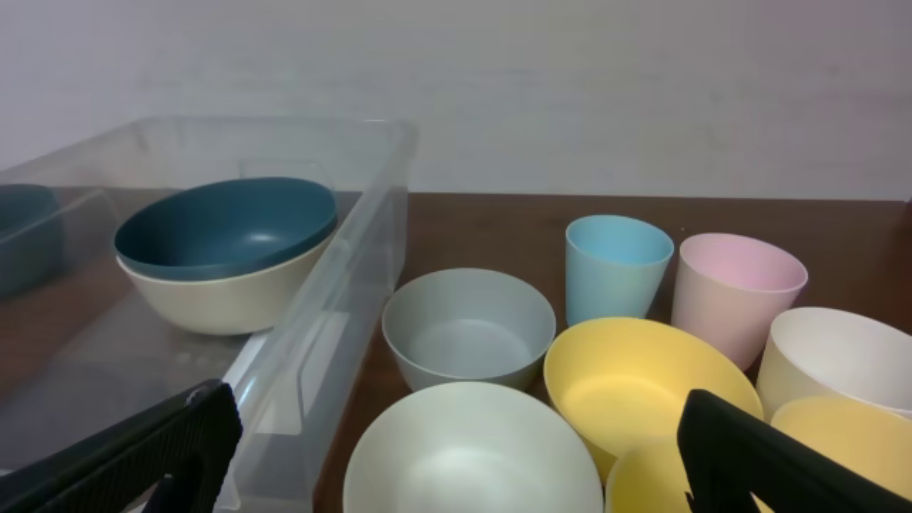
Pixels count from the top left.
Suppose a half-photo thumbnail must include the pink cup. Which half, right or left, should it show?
right
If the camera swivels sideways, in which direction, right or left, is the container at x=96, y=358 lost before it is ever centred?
right
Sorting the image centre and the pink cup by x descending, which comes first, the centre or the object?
the object
